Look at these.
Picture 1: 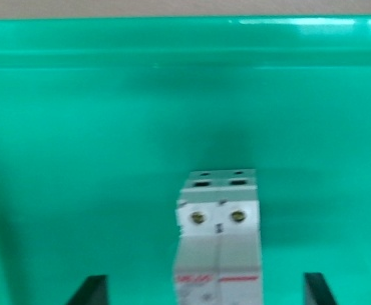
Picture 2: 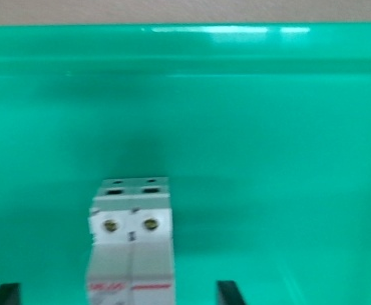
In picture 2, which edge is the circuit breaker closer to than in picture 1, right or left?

Left.

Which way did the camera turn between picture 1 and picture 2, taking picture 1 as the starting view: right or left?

Right.

